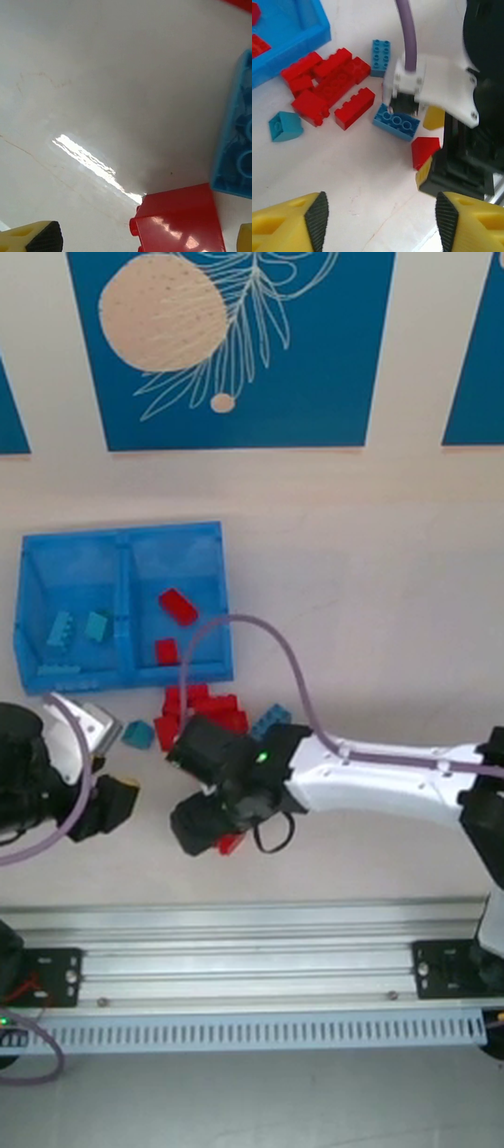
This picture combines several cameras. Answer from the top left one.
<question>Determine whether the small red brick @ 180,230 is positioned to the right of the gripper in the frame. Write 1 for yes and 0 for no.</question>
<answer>1</answer>
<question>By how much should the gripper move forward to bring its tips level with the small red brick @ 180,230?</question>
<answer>Roughly 1.3 centimetres.</answer>
